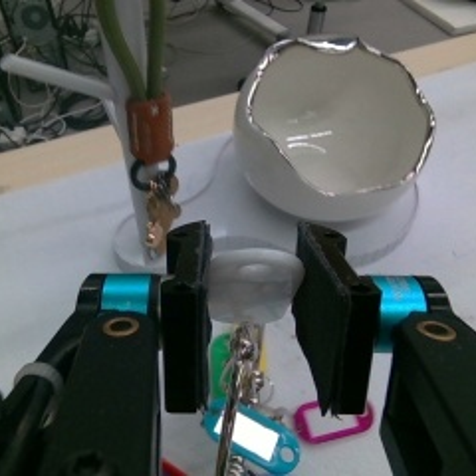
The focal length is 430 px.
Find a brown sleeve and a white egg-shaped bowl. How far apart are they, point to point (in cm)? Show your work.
Brown sleeve: pixel (149, 123), depth: about 21.1 cm
White egg-shaped bowl: pixel (330, 119), depth: about 34.6 cm
Offset across the image: about 13.3 cm
Depth offset = 34.6 - 21.1 = 13.5 cm
Distance = sqrt(offset across the image^2 + depth offset^2) = sqrt(13.3^2 + 13.5^2) = 19.0 cm
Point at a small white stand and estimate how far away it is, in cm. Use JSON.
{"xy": [141, 246], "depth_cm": 30.3}
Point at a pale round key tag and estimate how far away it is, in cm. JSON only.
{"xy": [252, 288], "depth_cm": 9.9}
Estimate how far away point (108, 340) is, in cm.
6.7
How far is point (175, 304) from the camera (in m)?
0.076
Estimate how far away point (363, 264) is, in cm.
31.4
